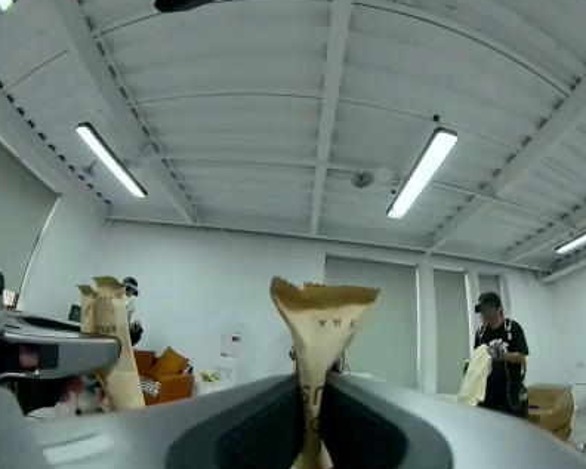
Input: What depth would a depth sensor at the camera report for the spot at pixel column 225, row 215, in meters?
Output: 3.44 m
Input: Compare the depth of the spot at pixel column 136, row 225 and the spot at pixel column 397, row 366. Which is farther?
Output: The spot at pixel column 136, row 225
Input: In terms of distance from the camera, does the spot at pixel column 333, row 203 exceed the spot at pixel column 281, row 225?
Output: No
Input: which of the spot at pixel column 123, row 179 and the spot at pixel column 400, row 101 does the camera see from farther away
Output: The spot at pixel column 123, row 179
